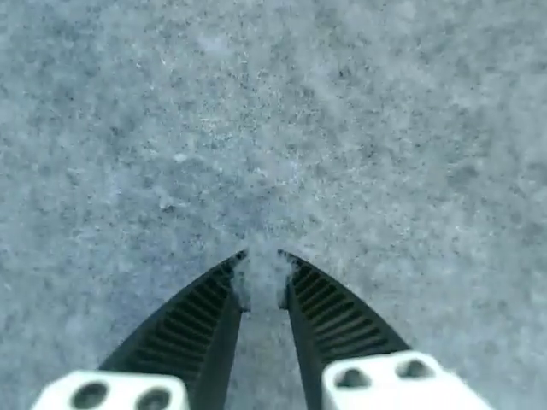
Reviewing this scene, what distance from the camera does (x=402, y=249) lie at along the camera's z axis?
0.421 feet

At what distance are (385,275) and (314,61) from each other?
0.076 meters

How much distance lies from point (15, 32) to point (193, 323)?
12.6cm

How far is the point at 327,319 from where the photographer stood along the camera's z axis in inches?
3.83

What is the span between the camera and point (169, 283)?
13.4 centimetres

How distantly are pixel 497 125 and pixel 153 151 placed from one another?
116 mm

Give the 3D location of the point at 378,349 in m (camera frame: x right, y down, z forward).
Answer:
(0.023, 0.032, 0.084)

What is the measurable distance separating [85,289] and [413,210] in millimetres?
116

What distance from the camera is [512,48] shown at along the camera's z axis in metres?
0.128

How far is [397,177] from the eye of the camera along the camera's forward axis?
129 millimetres

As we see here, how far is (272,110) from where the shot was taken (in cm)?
13.2

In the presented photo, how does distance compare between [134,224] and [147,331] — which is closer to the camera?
[147,331]

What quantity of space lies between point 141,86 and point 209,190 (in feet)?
0.145

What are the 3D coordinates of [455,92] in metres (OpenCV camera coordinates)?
(0.060, -0.037, 0.129)

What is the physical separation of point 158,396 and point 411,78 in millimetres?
118

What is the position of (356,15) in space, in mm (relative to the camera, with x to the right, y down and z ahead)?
(28, -64, 131)

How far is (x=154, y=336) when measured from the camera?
9.1cm

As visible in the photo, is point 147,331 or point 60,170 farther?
point 60,170

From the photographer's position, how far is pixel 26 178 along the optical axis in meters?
0.138

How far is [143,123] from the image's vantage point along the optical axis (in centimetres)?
13.6
